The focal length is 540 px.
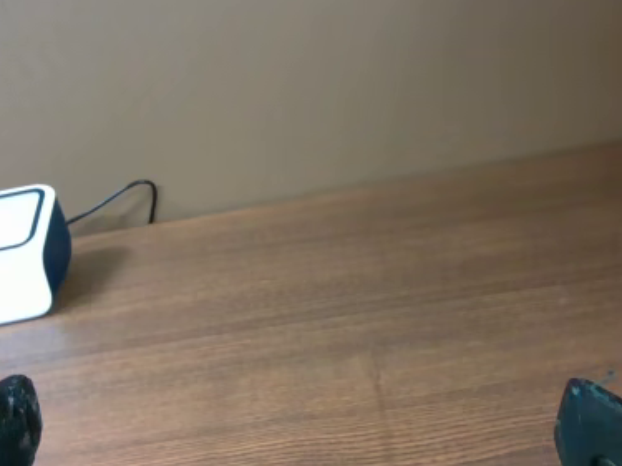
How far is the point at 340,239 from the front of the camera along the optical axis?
1.756ft

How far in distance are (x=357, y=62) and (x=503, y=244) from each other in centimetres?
24.9

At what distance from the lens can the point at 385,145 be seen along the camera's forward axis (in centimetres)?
62.5

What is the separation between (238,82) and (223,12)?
0.239 feet

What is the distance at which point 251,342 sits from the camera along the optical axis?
0.415 meters

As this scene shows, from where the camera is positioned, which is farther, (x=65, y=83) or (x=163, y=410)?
(x=65, y=83)

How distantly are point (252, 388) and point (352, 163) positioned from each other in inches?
13.11

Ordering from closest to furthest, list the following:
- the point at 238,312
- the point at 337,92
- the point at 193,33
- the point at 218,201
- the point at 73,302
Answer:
the point at 238,312 < the point at 73,302 < the point at 193,33 < the point at 337,92 < the point at 218,201

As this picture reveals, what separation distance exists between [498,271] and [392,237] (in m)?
0.109

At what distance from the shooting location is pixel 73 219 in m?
0.631

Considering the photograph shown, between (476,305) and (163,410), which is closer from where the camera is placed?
(163,410)

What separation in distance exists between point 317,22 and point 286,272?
0.872 feet

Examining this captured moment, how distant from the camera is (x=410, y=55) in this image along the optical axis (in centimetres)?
58.0

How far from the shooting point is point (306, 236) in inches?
21.79

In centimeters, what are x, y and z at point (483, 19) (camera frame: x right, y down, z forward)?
(18.6, -23.0, 57.0)

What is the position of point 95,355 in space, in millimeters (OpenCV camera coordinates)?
(-171, 97, 427)

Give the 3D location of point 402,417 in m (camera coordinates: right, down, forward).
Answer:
(0.055, 0.110, 0.330)

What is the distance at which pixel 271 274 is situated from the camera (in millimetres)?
497

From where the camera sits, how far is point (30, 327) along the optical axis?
0.477 m

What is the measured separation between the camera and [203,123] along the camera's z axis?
593 millimetres

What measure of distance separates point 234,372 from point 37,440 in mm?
296

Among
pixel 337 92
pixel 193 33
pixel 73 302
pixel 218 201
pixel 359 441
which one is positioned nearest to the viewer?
pixel 359 441

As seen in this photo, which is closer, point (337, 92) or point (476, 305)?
point (476, 305)
